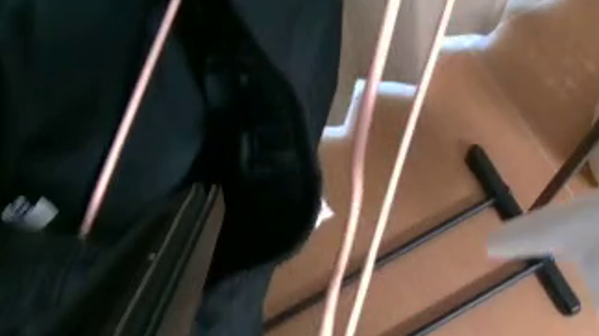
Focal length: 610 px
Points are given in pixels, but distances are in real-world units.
Distance, pixel [527, 23] to pixel [28, 248]?
Taking depth into account, pixel [527, 23] and pixel [28, 248] are 131.9 centimetres apart.
I'd like the distance from the camera to pixel [28, 10].
The estimated depth of pixel [28, 10] from the camera is 26.9 centimetres.
Identify the one closer to the camera: pixel [244, 126] or pixel [496, 331].
Between pixel [496, 331] and pixel [244, 126], the nearer to the camera turns out to be pixel [244, 126].
How far apart are pixel [496, 331] and pixel [244, 126] in real space, point to point?
Between pixel [496, 331] and pixel [244, 126], the distance is 94.6 centimetres.
Estimate the distance that separates pixel [446, 146] and pixel [117, 115].
The distance of pixel [446, 146] from pixel [117, 115] is about 104.2 centimetres.
What's the camera depth reading for pixel [446, 146]?
From where the picture was taken, pixel [446, 146] is about 126.3 centimetres away.
Pixel [527, 23] and pixel [117, 115]: which is further from the camera?
Between pixel [527, 23] and pixel [117, 115], the one lying at greater depth is pixel [527, 23].
